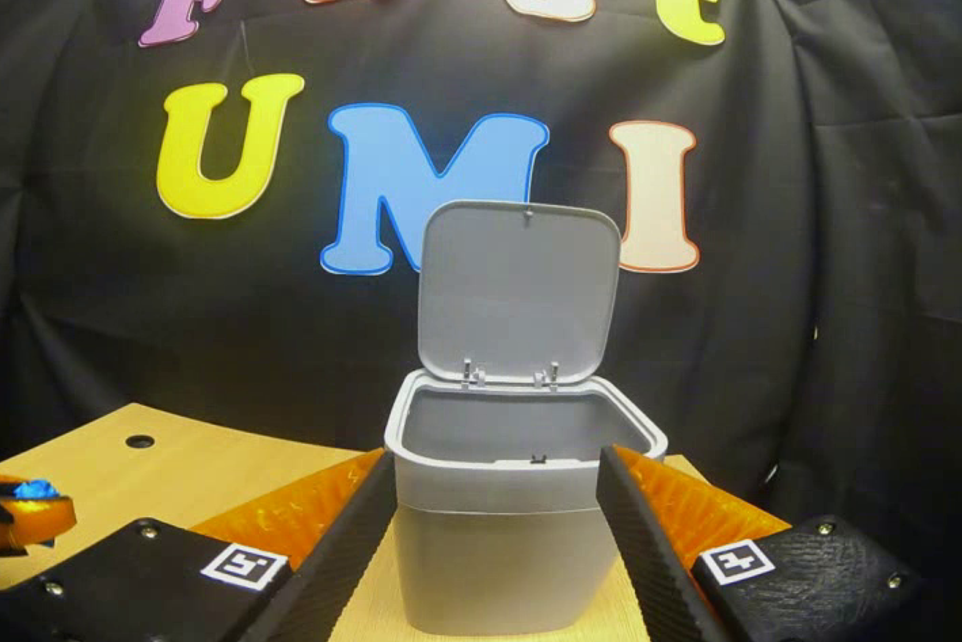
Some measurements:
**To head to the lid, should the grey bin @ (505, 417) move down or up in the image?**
up

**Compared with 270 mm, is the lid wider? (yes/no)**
no

